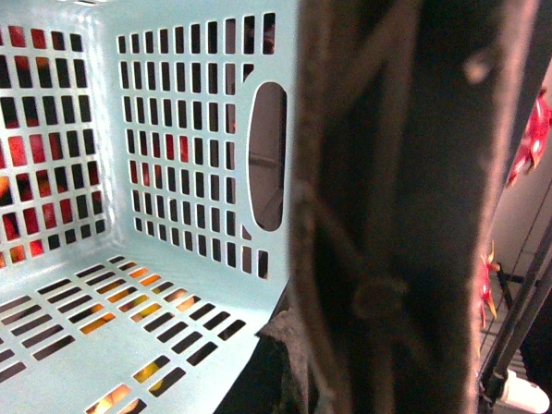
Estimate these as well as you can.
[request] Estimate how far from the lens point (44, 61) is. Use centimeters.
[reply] 27.1
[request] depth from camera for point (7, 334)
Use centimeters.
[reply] 25.3
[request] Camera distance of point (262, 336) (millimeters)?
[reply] 78
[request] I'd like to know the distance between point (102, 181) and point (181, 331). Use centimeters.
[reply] 15.6
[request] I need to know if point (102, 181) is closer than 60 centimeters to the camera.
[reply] yes
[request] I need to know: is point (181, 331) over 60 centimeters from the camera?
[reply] no
